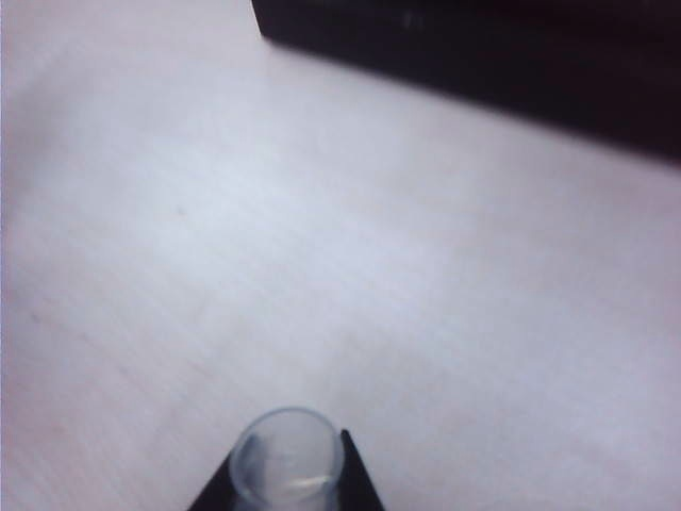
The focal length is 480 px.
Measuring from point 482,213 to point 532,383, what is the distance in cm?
5.3

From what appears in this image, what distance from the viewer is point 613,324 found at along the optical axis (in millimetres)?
127

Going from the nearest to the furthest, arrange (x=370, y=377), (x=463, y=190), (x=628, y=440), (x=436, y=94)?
1. (x=628, y=440)
2. (x=370, y=377)
3. (x=463, y=190)
4. (x=436, y=94)

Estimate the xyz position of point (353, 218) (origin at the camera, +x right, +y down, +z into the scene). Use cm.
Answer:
(0.2, -1.2, 16.2)

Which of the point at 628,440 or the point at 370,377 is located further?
the point at 370,377

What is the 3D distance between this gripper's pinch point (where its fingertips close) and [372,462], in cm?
3.7

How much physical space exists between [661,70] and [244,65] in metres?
0.156

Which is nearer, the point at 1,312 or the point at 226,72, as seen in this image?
the point at 1,312

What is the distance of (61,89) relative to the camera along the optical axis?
0.757ft

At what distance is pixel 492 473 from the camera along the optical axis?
0.386 feet

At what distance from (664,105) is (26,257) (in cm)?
22.1

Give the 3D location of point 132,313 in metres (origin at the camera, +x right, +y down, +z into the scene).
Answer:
(-0.072, 0.020, 0.164)

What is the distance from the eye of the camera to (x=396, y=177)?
0.544 ft

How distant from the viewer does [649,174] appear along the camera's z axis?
145mm

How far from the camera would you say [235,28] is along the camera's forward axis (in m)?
0.225

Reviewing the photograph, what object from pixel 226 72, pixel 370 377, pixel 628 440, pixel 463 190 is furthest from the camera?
pixel 226 72

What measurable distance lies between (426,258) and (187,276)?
81 mm

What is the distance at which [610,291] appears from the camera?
0.132 m

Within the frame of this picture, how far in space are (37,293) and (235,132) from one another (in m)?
0.094

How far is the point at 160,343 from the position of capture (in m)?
0.156

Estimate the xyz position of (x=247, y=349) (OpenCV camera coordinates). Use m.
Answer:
(-0.030, 0.029, 0.148)

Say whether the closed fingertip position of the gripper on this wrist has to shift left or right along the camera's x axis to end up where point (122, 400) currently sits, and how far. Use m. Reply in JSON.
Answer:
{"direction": "left", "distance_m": 0.060}

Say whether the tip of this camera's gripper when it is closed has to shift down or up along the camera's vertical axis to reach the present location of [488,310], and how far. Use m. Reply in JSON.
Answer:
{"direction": "up", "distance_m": 0.021}

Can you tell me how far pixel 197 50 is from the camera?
0.733 ft

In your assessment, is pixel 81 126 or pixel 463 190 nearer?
pixel 463 190

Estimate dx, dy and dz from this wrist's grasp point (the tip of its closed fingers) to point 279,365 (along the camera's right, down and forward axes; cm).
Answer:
(-1.1, -0.4, 4.8)

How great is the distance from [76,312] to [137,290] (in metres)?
0.023
